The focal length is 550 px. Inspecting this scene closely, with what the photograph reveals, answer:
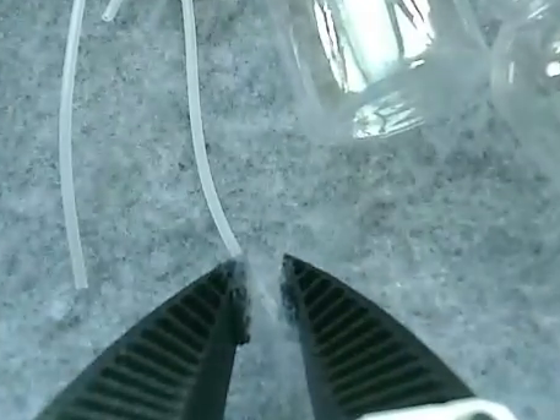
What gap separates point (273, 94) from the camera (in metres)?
0.149

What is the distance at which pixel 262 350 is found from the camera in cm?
14.2

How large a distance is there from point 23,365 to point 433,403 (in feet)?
0.386

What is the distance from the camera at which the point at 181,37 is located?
6.16 inches

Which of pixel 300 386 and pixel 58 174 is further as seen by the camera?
pixel 58 174

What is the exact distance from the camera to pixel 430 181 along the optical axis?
0.457 feet

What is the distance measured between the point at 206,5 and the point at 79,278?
8.5 cm

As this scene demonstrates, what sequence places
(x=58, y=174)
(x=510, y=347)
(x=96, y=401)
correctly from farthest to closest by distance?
(x=58, y=174) > (x=510, y=347) > (x=96, y=401)

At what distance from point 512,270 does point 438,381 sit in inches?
2.15

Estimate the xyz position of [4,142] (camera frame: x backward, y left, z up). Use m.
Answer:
(-0.165, 0.082, 0.020)

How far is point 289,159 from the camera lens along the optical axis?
147 mm

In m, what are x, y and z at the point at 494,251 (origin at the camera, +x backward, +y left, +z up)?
(-0.134, -0.051, -0.010)

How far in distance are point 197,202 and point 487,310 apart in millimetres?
78

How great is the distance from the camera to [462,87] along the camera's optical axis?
0.460ft

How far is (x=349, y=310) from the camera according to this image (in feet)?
0.362

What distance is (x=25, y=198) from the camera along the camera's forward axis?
0.162 metres

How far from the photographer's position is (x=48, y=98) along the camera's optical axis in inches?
6.44

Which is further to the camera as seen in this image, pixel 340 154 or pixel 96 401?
pixel 340 154

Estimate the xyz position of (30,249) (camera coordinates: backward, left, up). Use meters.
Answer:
(-0.159, 0.072, -0.011)

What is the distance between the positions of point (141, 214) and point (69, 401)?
71 millimetres

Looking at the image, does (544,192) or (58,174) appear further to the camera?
(58,174)

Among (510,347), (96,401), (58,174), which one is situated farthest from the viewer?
(58,174)

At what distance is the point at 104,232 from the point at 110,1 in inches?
2.70
